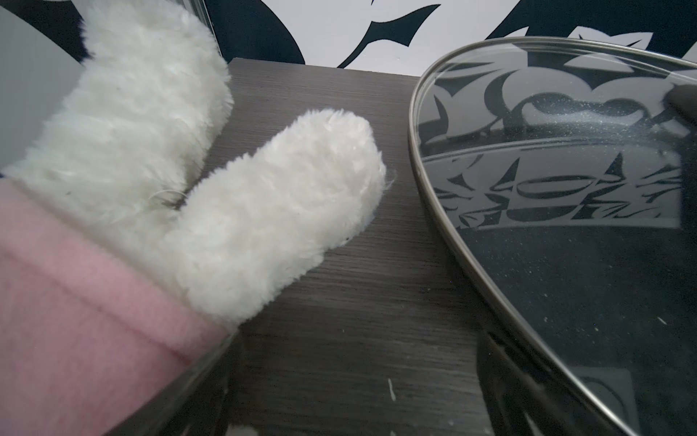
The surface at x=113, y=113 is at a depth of 110 mm.
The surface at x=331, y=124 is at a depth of 106 mm.
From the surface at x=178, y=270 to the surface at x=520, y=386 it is 119 mm.
